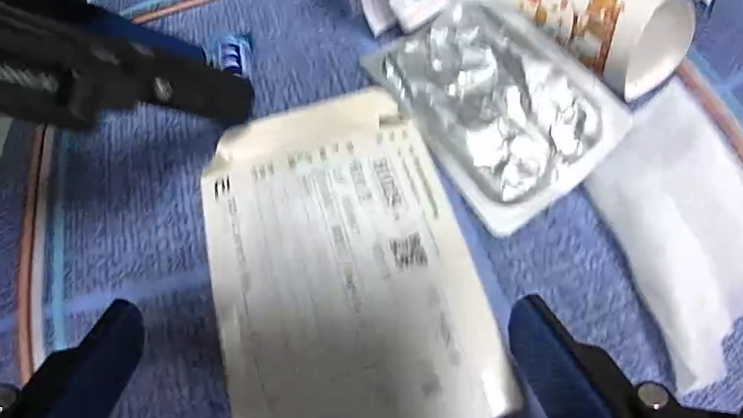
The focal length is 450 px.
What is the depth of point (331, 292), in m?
0.145
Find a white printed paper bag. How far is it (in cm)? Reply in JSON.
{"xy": [349, 271], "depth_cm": 14.8}
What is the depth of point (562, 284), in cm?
13.7
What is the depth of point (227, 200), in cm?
16.6
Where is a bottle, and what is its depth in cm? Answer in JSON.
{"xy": [229, 49], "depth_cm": 20.4}
